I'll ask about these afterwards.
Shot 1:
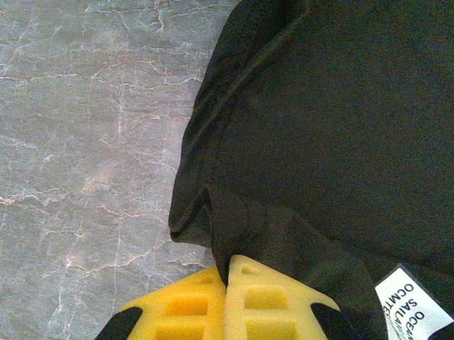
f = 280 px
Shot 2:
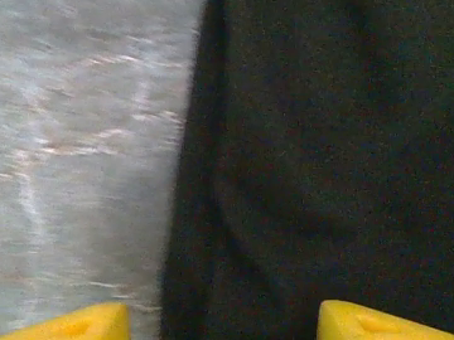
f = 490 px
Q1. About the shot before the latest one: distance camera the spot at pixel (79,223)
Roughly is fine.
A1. ~15 cm

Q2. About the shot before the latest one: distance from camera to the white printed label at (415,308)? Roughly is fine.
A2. ~12 cm

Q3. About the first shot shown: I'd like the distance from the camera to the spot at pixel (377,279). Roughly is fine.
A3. ~13 cm

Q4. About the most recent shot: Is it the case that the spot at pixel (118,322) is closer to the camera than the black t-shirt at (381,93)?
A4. yes

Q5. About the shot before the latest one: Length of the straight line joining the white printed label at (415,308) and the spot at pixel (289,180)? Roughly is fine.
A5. ~8 cm

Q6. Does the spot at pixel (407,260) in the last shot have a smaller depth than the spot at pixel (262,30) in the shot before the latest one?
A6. yes

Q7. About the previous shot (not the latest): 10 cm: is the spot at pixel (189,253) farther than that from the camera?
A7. yes

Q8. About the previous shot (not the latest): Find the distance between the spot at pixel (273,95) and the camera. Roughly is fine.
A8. ~15 cm

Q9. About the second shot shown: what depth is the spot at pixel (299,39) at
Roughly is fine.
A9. ~13 cm

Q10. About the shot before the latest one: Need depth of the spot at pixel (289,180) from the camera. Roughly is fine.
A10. ~14 cm

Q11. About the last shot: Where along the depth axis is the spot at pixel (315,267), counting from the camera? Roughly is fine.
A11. ~12 cm

